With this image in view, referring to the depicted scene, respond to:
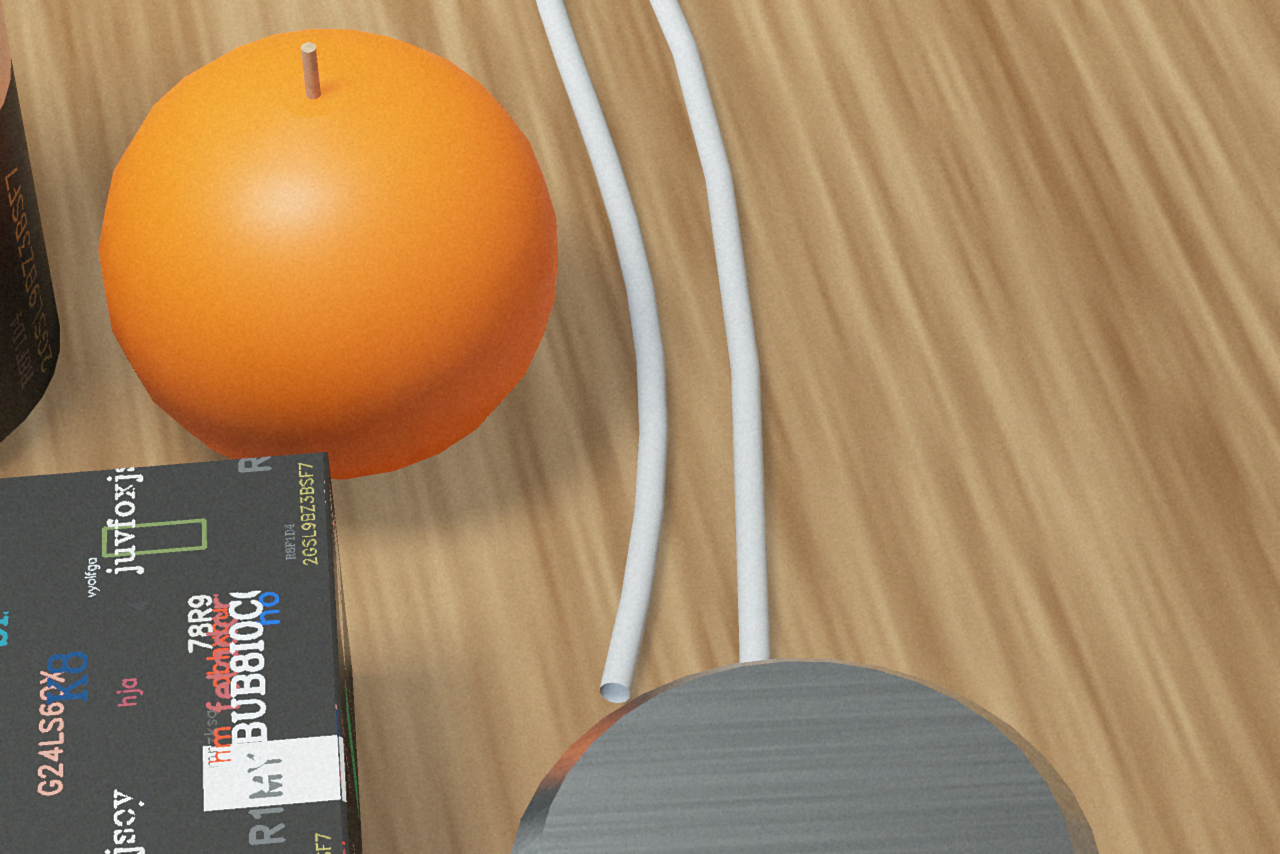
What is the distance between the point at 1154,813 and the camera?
59.0cm

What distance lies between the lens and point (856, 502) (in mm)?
639

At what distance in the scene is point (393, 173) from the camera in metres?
0.60

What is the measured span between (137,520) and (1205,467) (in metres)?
0.20

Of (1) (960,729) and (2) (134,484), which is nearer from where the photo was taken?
(1) (960,729)

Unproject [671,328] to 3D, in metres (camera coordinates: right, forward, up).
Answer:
(0.006, 0.670, 0.018)

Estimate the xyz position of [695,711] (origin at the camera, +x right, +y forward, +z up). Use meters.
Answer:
(0.007, 0.464, -0.036)

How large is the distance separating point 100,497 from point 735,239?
15.8 centimetres

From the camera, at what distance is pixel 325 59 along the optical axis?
613 mm

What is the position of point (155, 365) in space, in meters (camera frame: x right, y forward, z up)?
(-0.081, 0.612, 0.010)

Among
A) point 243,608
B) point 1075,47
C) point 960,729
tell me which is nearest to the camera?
point 960,729

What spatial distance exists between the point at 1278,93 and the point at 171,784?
0.29m

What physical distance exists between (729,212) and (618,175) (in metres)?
0.02

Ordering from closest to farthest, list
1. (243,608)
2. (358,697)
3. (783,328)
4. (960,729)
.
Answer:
(960,729), (243,608), (358,697), (783,328)

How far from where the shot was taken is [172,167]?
0.60m

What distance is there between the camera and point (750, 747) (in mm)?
460

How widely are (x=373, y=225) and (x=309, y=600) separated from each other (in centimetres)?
7.3

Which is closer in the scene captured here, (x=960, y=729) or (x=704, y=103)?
(x=960, y=729)

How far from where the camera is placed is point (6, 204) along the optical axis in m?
0.62

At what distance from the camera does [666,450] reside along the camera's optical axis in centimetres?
64.3

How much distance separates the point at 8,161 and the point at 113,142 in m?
0.09

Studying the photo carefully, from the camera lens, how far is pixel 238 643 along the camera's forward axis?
1.790 feet

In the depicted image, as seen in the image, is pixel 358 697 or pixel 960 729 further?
pixel 358 697
